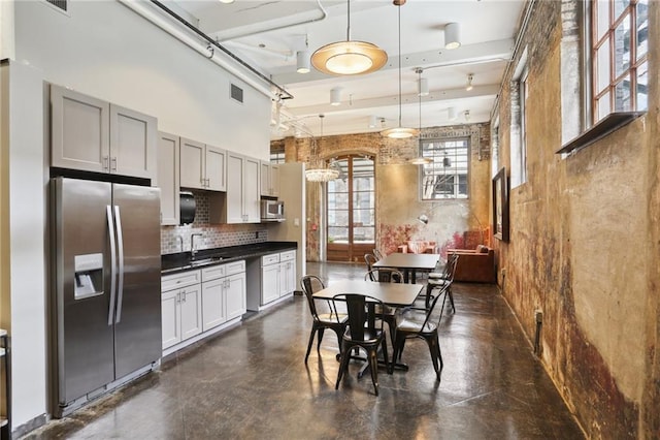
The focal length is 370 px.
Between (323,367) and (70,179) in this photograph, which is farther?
(323,367)

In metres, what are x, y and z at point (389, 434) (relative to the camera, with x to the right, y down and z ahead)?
(0.41, 1.49, 2.55)

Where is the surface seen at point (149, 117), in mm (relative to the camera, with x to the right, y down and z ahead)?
(-1799, -1020, 3637)

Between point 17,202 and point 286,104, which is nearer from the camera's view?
point 17,202

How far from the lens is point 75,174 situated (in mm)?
3166

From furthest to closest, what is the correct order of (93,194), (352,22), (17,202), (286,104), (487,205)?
(487,205)
(286,104)
(352,22)
(93,194)
(17,202)

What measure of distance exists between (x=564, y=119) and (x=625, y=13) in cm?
90

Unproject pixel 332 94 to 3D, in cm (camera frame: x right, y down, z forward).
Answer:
(5, -255, 745)

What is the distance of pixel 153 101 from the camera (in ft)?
14.6

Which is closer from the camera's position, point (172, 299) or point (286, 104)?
point (172, 299)

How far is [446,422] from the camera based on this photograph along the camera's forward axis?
2.69 meters

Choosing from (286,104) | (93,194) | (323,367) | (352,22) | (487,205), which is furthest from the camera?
(487,205)

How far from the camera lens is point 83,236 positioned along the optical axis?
115 inches

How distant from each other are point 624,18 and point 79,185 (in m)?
4.00

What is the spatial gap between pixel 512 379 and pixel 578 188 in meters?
1.84

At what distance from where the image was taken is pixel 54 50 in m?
3.35

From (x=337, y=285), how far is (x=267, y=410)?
1.56 metres

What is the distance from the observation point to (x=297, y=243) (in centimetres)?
710

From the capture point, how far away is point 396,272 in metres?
4.73

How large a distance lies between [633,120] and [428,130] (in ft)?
29.4

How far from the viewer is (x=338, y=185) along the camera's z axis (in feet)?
38.2

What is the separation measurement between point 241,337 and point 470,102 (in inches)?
280

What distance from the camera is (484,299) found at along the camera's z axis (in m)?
6.61
